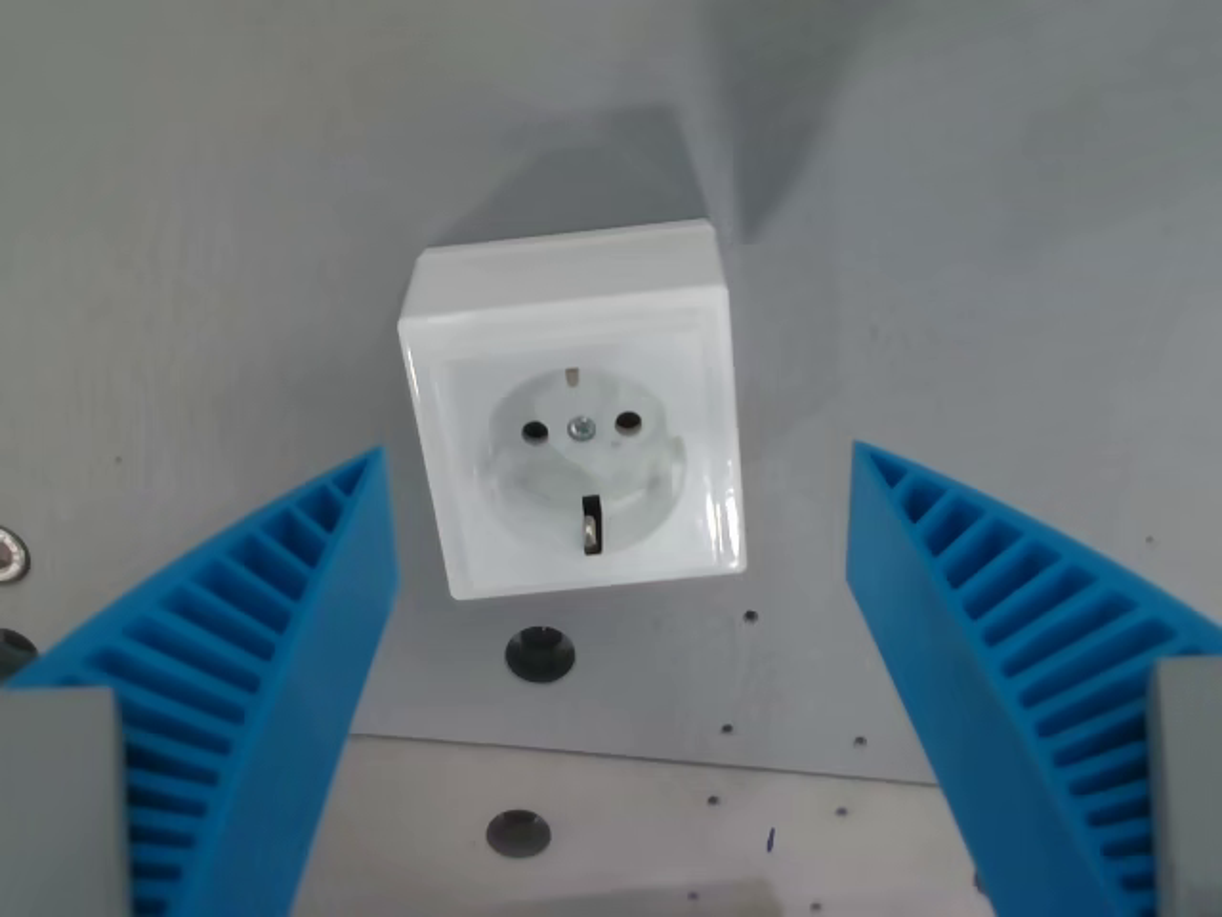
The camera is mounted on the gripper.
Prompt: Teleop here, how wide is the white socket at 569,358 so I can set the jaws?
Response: Somewhere near 0.06 m.

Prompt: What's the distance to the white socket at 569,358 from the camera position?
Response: Roughly 0.21 m.

